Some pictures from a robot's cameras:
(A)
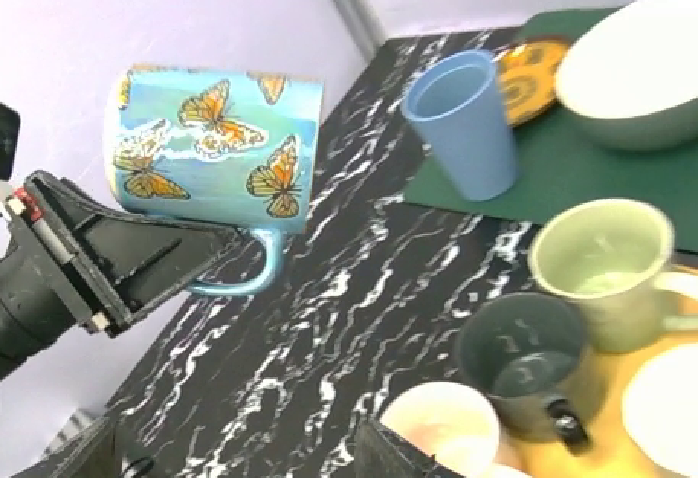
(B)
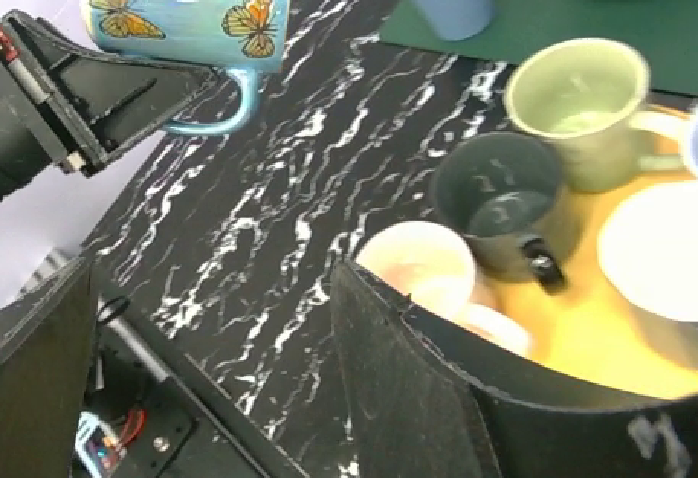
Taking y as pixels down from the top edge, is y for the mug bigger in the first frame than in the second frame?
yes
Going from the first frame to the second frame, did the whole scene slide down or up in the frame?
up
